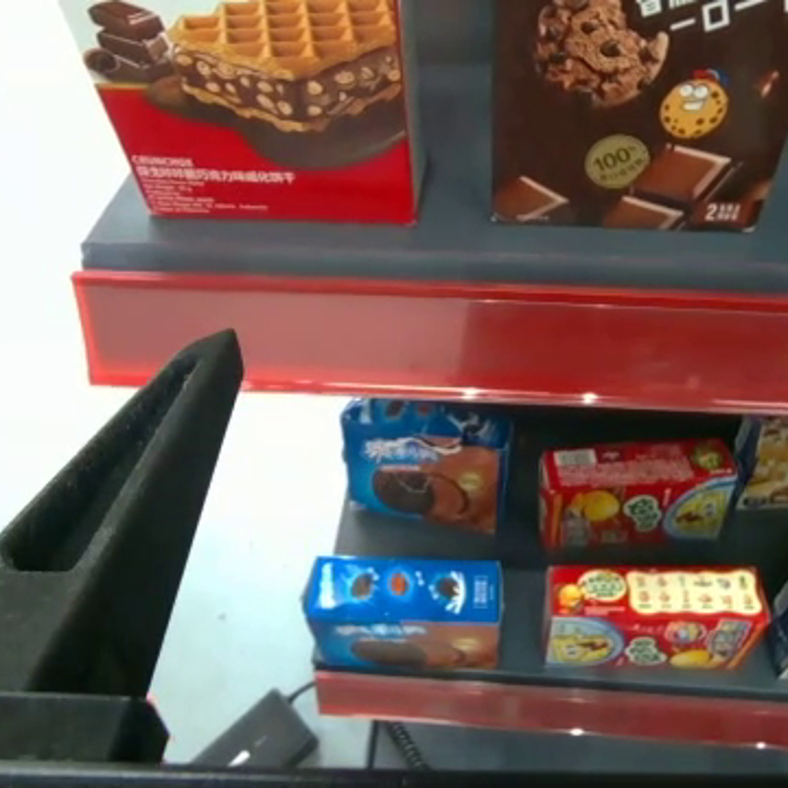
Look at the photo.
Query: I'd like the real length of the orange box at (644, 616), please. (Unit: inches) Number only.
Result: 6.0
Query: In this picture, how far from the camera is the grey shelf board at (765, 539)? (Unit: inches) Number only.
Result: 24.2
Query: Tell me the distance from the camera to the orange box at (644, 616). (Unit: inches) Number only.
Result: 19.6
